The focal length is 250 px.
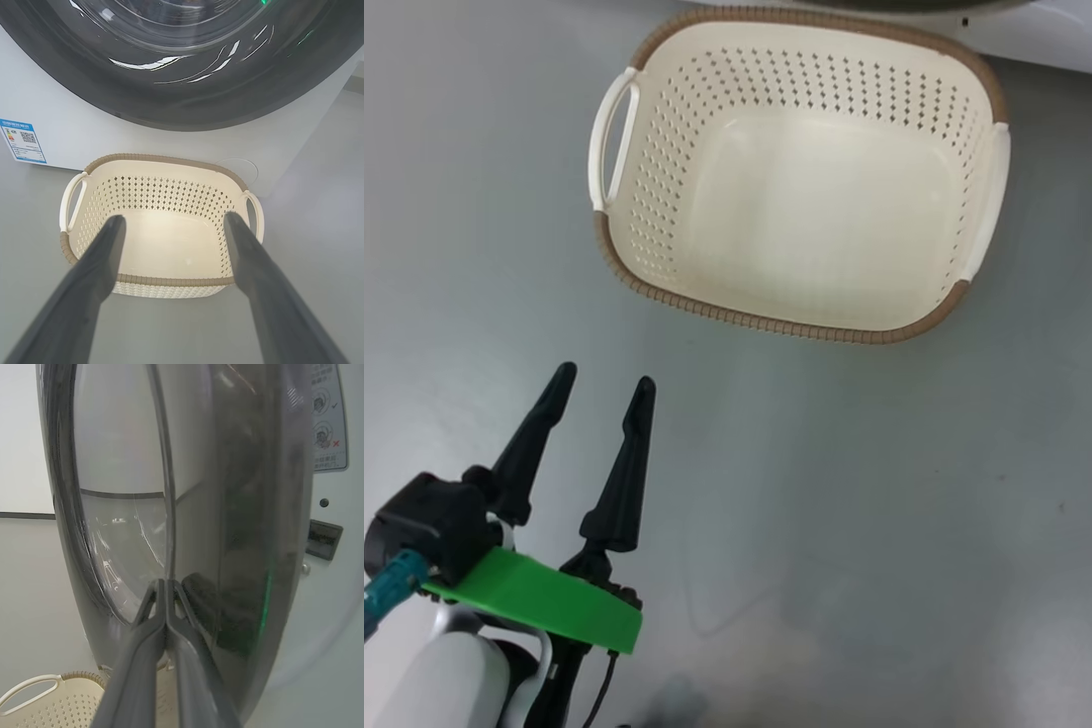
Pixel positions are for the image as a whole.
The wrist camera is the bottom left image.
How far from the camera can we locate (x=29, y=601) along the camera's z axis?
2.449ft

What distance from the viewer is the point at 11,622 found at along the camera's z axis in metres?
0.658

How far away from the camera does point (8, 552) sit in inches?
40.86

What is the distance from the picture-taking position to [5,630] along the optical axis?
0.629m
